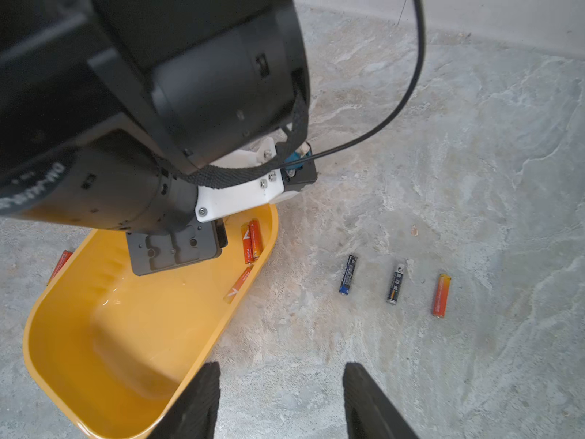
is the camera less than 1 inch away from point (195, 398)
no
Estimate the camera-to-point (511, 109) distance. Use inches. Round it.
14
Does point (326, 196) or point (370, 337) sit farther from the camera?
point (326, 196)
